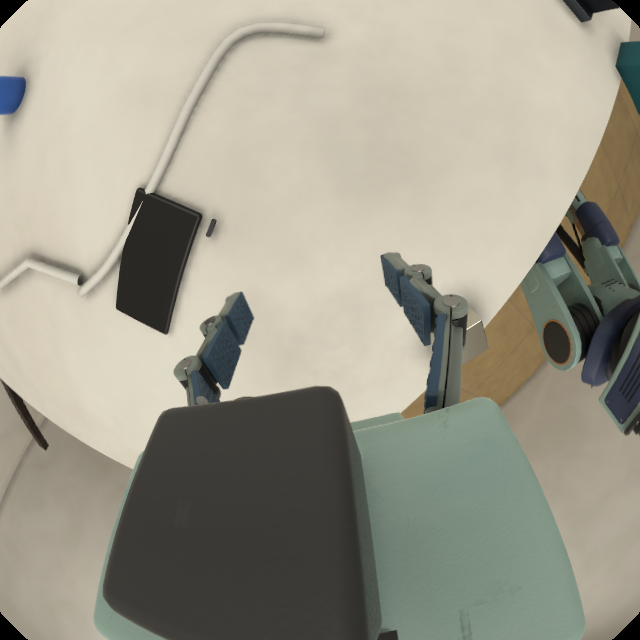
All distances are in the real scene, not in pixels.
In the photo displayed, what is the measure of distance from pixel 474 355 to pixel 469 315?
49 millimetres

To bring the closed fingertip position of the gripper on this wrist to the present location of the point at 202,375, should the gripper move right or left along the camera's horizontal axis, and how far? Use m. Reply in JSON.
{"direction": "left", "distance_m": 0.055}

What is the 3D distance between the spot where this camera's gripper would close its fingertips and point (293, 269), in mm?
78

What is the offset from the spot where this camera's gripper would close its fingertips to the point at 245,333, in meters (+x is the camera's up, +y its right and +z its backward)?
(-0.025, -0.047, -0.002)

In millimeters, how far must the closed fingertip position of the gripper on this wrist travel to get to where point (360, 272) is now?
89

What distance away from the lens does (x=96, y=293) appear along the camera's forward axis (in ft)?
0.786

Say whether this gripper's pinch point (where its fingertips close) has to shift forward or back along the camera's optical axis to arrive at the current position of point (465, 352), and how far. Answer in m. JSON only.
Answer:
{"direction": "forward", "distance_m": 0.086}

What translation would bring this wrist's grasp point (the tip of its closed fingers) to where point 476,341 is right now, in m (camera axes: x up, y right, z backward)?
(-0.039, 0.175, -0.078)

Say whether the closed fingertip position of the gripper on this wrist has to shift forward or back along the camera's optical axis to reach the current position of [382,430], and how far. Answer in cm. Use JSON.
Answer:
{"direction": "back", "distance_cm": 12.4}

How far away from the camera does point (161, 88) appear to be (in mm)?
136

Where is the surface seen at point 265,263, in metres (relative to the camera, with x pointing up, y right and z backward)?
(0.053, -0.051, -0.236)

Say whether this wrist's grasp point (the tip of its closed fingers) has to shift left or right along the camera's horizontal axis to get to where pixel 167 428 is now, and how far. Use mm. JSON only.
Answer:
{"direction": "left", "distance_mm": 19}

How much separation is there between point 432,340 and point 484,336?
0.062 metres

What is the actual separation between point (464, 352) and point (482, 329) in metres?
0.033

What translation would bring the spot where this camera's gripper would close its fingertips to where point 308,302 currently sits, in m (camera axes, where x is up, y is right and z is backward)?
(0.002, -0.007, -0.087)

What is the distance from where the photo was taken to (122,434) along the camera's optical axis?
1.338 ft

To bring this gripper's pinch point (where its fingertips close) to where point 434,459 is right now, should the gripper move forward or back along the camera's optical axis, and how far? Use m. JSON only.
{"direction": "back", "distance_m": 0.133}

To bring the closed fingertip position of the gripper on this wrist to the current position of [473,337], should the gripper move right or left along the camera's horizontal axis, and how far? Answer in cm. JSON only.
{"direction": "right", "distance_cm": 16.9}

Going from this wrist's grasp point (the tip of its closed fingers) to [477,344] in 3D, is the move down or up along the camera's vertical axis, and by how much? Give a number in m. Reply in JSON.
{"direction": "down", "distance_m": 0.043}

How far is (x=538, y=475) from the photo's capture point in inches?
41.43
